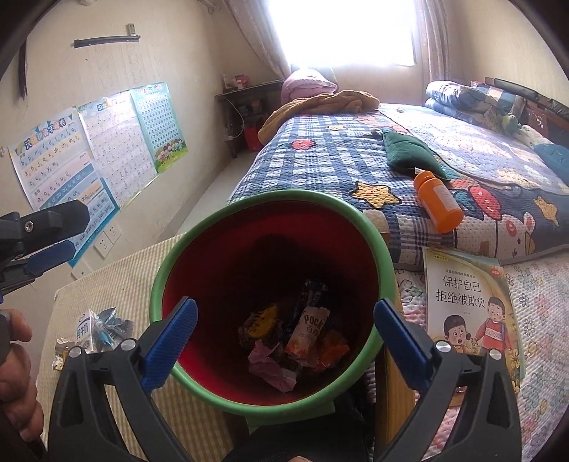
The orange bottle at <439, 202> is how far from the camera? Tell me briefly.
Around 29.6 cm.
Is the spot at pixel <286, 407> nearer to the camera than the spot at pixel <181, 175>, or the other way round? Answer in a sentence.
The nearer one is the spot at pixel <286, 407>.
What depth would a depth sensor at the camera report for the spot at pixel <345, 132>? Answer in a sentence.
It's about 73.0 cm away.
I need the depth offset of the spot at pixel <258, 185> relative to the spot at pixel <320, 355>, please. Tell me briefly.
Close to 18.6 cm.
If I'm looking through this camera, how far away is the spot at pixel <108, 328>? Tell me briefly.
Looks like 24.7 cm.
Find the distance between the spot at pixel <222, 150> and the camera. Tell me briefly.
Roughly 200.1 cm.
